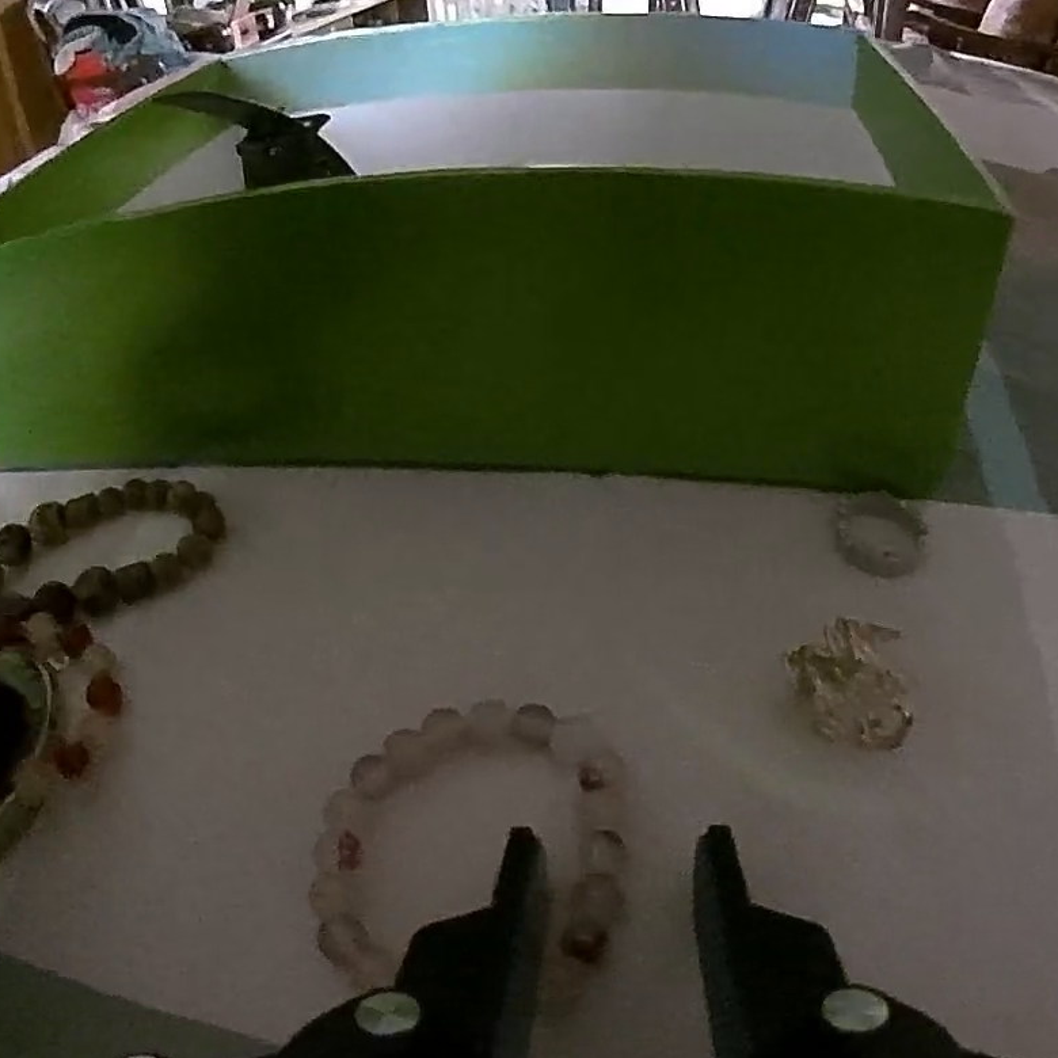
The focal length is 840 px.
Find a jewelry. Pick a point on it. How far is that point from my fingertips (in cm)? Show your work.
Where the fingertips would meet: pixel (629, 872), depth: about 12.9 cm
Jewelry: pixel (855, 695), depth: about 14.5 cm
Forward = object depth - fingertip depth = 14.5 - 12.9 = 1.6 cm
Right of the fingertips: about 4.0 cm
Down from the fingertips: about -2.7 cm
Distance = sqrt(forward^2 + right^2 + down^2) = sqrt(1.6^2 + 4.0^2 + (-2.7)^2) = 5.1 cm
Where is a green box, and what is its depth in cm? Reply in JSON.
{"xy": [757, 327], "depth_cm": 15.5}
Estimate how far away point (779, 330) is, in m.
0.15
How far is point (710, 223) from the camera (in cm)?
13.8
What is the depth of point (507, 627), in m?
0.16
